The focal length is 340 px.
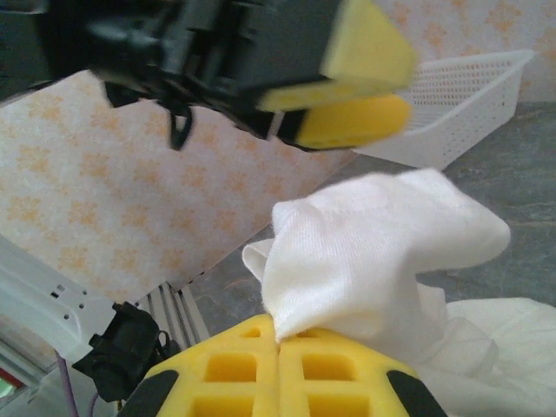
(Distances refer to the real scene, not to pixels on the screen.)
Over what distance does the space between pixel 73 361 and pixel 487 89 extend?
25.95 inches

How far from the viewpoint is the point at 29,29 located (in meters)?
0.20

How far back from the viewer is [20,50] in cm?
20.5

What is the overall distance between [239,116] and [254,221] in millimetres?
631

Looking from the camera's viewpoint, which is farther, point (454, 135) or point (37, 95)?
point (37, 95)

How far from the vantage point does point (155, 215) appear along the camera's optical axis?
70.9 centimetres

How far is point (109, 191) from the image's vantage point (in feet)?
2.16

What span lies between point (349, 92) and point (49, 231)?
677 mm

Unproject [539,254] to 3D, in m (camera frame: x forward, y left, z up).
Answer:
(0.368, -0.282, -0.054)

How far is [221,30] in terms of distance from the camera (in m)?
0.15

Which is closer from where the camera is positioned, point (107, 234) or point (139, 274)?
point (107, 234)

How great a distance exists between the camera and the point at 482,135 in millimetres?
579

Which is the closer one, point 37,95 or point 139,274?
point 37,95

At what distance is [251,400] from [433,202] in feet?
0.22

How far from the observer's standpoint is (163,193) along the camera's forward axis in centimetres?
70.5

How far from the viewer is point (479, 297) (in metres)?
0.36

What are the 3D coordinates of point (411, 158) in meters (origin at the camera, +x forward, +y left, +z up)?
(0.602, -0.231, 0.084)
